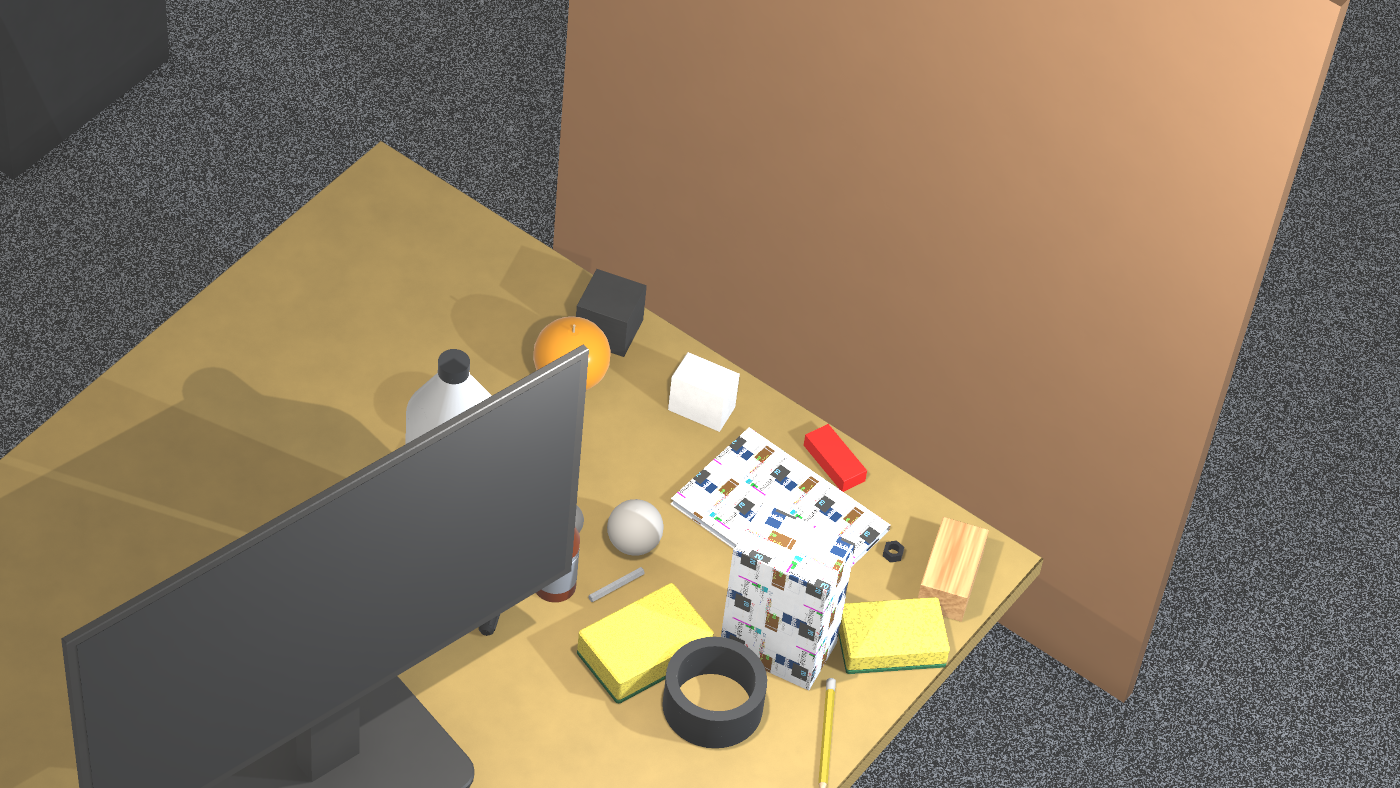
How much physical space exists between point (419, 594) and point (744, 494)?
493 mm

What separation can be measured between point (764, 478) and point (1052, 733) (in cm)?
80.1

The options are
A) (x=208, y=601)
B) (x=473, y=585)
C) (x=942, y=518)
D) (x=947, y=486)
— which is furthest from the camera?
(x=947, y=486)

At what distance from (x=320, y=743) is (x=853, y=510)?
628 mm

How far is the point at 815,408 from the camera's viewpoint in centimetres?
415.7

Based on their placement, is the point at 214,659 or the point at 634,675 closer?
the point at 214,659

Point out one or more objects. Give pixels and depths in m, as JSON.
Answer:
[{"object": "sponge", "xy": [640, 641], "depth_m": 3.283}]

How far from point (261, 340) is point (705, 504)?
50.8 cm

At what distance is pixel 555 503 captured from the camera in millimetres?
3117

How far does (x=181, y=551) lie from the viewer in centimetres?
335.6

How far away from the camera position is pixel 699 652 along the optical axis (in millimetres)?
3277

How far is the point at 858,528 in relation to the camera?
342.7 centimetres

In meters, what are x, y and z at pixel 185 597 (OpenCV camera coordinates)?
(-0.430, 0.170, 2.802)

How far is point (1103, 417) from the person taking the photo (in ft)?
12.517

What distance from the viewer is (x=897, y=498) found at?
11.381 ft

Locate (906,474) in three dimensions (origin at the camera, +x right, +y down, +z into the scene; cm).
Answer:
(21.5, 8.4, 349.0)

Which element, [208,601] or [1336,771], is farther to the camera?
[1336,771]

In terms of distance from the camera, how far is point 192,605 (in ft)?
9.243
